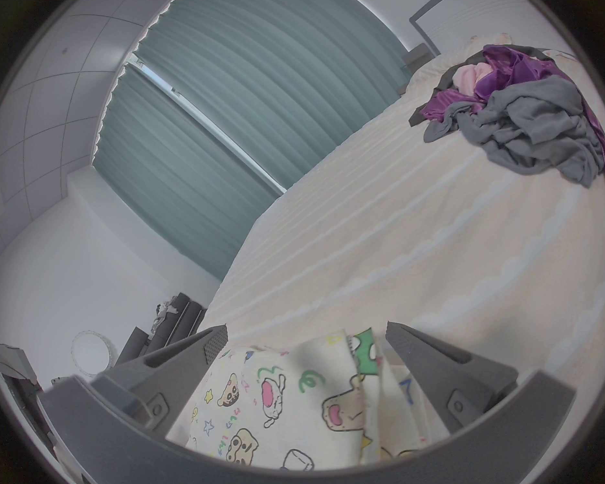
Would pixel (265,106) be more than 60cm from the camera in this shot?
yes
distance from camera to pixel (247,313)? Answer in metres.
0.348
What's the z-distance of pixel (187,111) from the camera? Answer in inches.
42.8
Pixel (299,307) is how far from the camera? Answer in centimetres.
23.7
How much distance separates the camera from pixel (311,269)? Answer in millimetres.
284
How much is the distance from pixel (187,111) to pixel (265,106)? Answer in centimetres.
73.5
